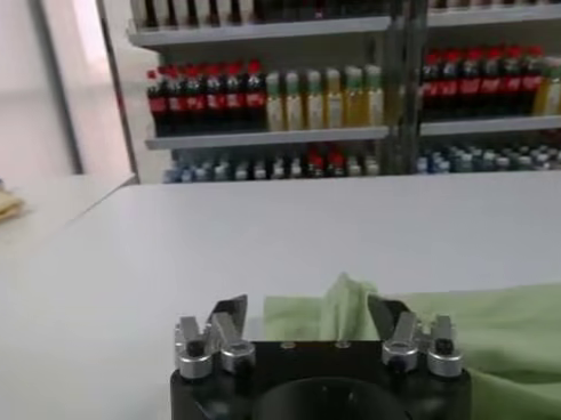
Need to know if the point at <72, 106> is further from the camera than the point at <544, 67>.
Yes
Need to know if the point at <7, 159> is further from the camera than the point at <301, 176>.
Yes
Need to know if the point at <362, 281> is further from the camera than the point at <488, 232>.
No
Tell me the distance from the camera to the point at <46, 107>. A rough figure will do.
2.0 metres
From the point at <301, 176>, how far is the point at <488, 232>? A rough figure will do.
1.1 metres
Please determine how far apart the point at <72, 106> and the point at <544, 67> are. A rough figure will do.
2.2 metres
